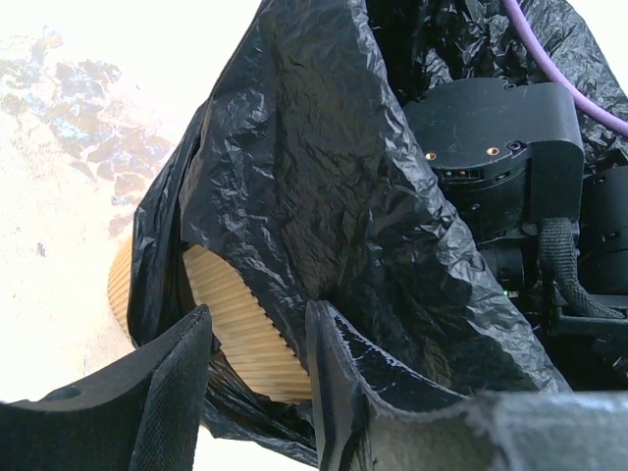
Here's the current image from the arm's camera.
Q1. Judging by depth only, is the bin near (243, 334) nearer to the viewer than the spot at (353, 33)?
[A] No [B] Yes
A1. A

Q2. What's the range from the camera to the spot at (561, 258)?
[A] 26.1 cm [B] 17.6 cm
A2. B

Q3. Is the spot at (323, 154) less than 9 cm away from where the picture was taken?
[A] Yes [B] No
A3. B

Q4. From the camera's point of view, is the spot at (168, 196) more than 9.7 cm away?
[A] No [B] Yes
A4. B

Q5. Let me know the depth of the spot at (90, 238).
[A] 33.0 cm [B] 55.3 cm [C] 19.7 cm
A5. A

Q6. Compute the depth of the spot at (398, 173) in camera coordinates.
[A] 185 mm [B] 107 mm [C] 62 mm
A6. B

